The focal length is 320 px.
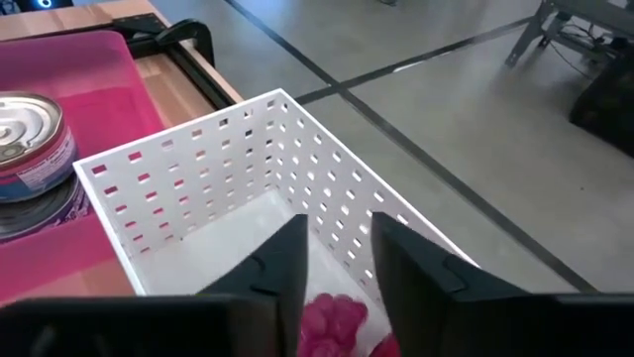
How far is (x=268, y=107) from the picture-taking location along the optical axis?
24.2 cm

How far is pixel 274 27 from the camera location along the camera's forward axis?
238.2 cm

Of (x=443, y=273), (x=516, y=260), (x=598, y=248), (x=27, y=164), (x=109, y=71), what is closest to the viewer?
(x=443, y=273)

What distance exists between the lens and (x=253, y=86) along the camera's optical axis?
6.136 feet

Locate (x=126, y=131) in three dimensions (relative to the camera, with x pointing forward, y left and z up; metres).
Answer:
(0.358, 0.211, 0.049)

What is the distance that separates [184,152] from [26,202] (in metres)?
0.150

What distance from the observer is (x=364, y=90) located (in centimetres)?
197.7

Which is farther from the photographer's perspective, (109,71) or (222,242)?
(109,71)

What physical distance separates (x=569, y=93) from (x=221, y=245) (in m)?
2.844

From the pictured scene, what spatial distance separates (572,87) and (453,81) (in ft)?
3.157

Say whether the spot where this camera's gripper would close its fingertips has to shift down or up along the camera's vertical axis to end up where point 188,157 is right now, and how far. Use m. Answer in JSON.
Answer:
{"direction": "up", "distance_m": 0.031}

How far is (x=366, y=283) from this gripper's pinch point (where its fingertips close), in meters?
0.167

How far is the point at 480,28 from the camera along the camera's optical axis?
2857mm

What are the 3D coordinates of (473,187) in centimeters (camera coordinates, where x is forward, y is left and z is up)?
(156.1, -76.7, -6.0)

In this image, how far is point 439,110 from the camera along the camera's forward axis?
194.3cm

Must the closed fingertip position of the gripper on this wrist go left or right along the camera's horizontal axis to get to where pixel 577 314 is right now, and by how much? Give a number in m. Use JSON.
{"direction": "right", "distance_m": 0.018}

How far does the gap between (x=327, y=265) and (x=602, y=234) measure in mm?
1785

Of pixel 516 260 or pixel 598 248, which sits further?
pixel 598 248

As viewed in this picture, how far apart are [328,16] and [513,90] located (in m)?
1.510

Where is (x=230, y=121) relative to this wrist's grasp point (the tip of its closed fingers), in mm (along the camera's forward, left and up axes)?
(117, 70, 56)

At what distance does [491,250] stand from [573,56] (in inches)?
92.01

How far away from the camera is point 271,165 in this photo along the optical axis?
29.2 cm

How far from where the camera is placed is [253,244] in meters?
0.285

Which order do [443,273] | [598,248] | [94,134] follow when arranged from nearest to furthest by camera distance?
1. [443,273]
2. [94,134]
3. [598,248]

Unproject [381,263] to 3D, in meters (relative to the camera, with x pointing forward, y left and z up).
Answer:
(0.093, -0.019, -0.025)

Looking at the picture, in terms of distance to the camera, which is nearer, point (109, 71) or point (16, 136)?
point (16, 136)

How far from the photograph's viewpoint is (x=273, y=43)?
7.310ft
